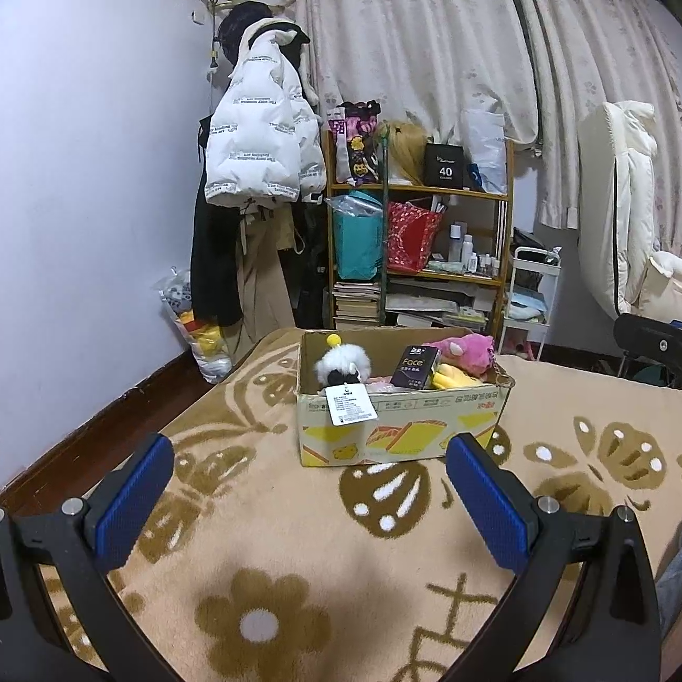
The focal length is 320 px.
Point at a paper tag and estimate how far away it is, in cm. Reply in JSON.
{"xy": [348, 401], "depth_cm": 30.1}
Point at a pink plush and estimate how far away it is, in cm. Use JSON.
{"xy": [470, 351], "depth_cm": 34.7}
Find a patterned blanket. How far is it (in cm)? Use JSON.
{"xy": [263, 569], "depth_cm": 24.7}
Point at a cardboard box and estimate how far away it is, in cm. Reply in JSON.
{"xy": [415, 425], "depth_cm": 33.1}
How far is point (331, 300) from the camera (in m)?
1.283
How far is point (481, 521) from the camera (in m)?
0.074
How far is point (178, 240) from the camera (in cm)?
122.0
